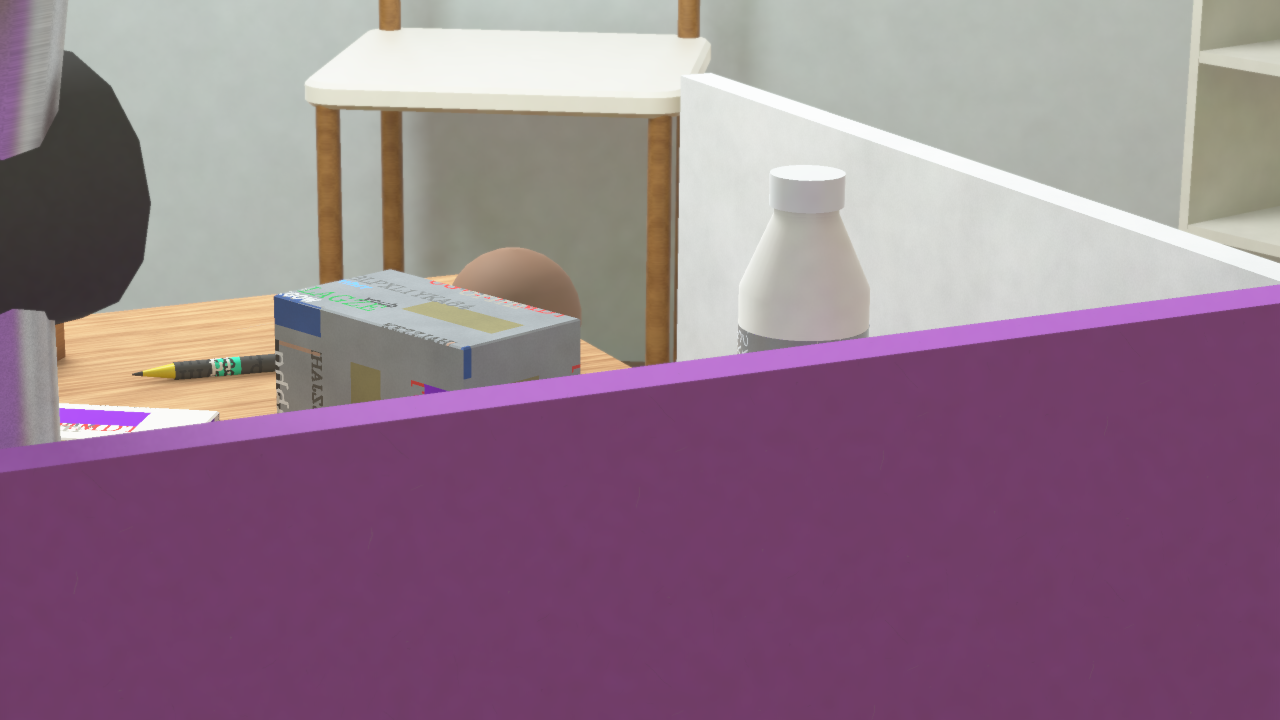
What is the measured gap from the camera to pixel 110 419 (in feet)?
3.705

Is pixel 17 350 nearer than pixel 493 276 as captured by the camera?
Yes

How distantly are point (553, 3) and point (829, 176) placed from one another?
2.506 metres

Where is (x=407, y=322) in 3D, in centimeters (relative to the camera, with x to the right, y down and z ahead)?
(-9.9, -1.6, 115.5)

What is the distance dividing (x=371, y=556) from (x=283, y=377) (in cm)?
45.0

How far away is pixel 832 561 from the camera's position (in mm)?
838

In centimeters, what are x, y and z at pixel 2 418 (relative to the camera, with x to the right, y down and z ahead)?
(-19.9, 1.8, 84.8)

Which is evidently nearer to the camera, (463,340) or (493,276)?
(463,340)

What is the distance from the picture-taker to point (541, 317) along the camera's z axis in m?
1.165

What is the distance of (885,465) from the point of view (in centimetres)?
83.8

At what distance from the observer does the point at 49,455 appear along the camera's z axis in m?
0.724

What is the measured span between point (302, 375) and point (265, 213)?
249.1 cm

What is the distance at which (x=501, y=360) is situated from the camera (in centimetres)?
113.4

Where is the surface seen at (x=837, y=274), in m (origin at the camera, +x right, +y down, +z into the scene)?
(0.077, -0.034, 1.066)

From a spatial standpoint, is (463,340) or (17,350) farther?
(463,340)

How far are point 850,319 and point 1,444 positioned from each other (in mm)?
360

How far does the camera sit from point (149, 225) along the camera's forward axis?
12.050 feet

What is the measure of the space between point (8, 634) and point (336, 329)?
18.10 inches

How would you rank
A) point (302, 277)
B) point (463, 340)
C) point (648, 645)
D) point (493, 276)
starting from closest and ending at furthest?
point (648, 645) < point (463, 340) < point (493, 276) < point (302, 277)

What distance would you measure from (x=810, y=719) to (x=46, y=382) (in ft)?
0.866

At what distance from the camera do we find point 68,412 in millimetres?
1138

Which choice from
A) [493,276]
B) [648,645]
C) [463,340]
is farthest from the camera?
[493,276]

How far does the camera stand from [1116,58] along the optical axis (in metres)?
3.482
